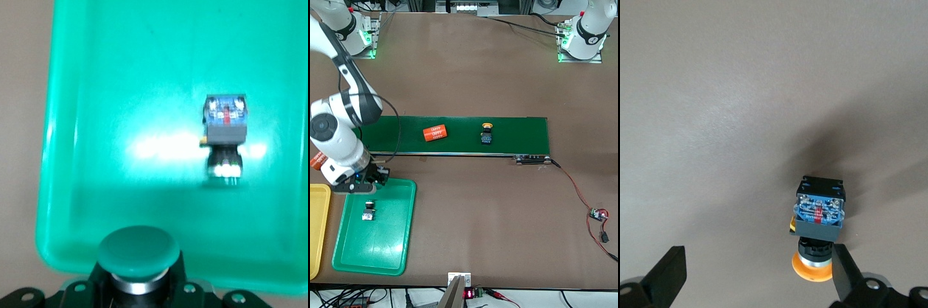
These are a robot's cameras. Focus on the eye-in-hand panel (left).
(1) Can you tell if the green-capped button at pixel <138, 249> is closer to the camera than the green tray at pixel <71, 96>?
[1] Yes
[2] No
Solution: [1] Yes
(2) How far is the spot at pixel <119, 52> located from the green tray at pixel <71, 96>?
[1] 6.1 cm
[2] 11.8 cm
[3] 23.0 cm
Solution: [1] 6.1 cm
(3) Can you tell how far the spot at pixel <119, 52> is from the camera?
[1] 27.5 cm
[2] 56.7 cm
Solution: [1] 27.5 cm
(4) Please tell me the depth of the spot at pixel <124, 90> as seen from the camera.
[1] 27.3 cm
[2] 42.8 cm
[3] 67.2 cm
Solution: [1] 27.3 cm
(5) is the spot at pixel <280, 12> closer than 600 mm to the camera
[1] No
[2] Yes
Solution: [2] Yes
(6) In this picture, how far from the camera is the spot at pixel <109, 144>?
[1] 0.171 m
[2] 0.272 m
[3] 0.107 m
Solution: [2] 0.272 m
